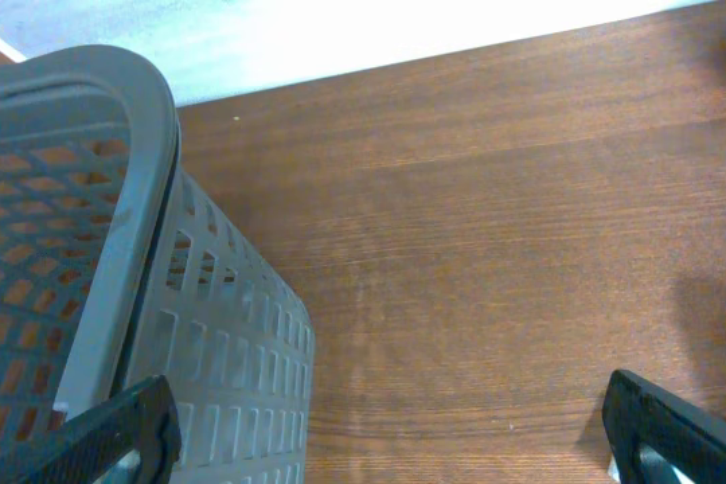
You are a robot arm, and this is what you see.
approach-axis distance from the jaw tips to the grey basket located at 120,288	5.0 cm
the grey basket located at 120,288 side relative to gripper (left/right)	left
